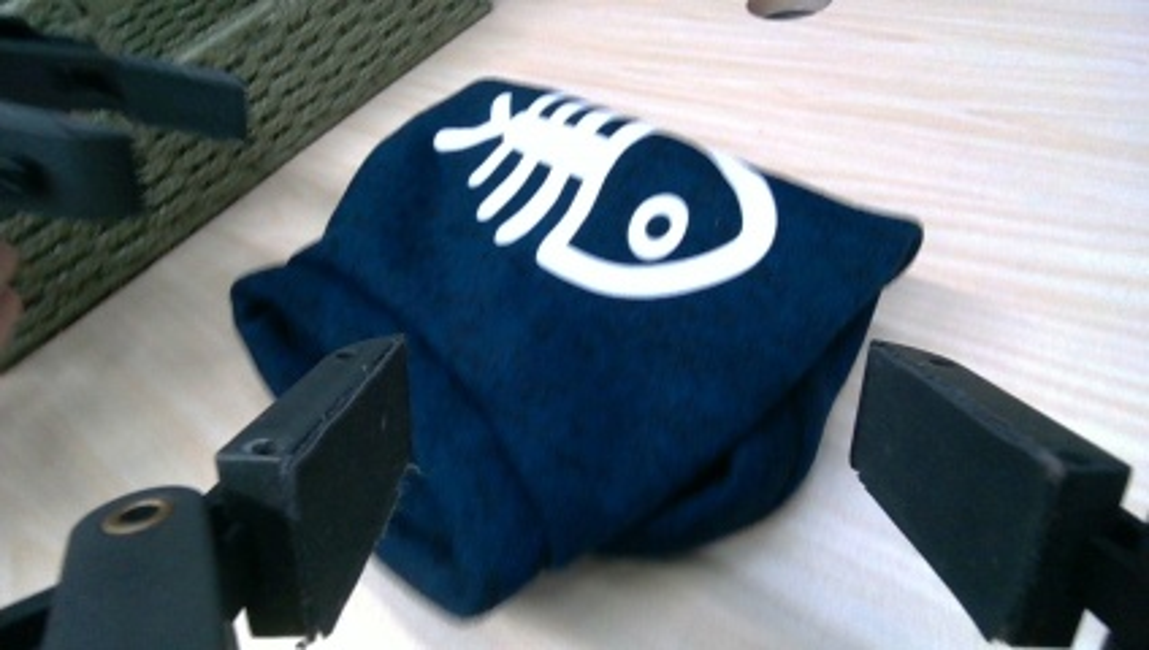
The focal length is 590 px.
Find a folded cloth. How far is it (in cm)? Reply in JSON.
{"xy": [597, 353], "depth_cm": 17.1}
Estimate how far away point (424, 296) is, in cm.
19.9
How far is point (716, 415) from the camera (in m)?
0.15
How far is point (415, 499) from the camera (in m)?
0.17
